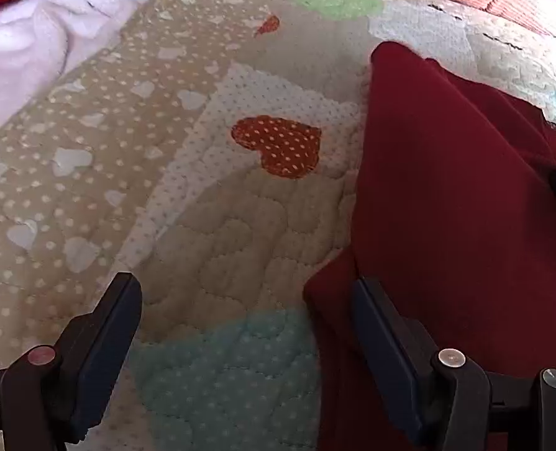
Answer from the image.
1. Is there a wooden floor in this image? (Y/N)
N.
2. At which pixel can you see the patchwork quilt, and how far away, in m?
125,170, 0.14 metres
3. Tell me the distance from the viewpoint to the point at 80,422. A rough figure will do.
0.06 metres.
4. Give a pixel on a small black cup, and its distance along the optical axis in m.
I can't spot any small black cup.
